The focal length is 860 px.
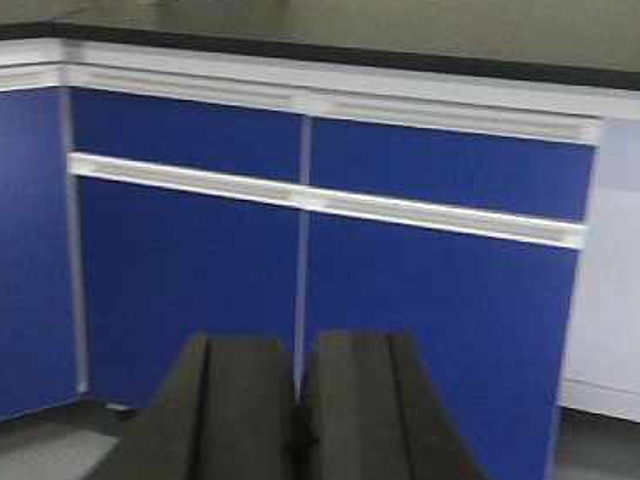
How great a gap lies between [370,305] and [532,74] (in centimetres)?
43.0

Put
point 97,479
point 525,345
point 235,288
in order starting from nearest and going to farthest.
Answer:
point 97,479
point 525,345
point 235,288

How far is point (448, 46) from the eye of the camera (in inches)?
45.04

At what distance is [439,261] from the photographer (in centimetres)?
125.5

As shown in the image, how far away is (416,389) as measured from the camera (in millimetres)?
103

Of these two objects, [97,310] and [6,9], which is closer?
[6,9]

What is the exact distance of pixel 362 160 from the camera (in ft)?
4.032

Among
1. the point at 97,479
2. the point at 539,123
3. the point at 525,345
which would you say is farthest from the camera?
the point at 525,345

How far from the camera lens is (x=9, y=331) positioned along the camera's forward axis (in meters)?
1.452

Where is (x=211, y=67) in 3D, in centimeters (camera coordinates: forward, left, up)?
(122.2, 15.5, 24.7)

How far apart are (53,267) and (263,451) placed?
142.0 cm

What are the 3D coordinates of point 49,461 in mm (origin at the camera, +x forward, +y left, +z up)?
(1539, 469, -384)

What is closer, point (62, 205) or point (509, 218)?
point (509, 218)

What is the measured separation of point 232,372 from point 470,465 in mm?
31

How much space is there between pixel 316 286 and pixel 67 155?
0.453 m

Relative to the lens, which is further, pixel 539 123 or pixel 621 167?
pixel 621 167

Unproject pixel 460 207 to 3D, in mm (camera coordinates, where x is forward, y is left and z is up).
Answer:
(1215, -196, 45)

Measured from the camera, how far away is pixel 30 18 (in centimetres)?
125.6

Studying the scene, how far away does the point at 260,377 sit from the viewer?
105 mm

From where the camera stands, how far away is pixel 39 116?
4.374 ft

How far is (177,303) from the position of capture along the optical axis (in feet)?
4.674

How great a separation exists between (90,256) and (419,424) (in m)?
1.405

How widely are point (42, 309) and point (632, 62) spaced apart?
995mm
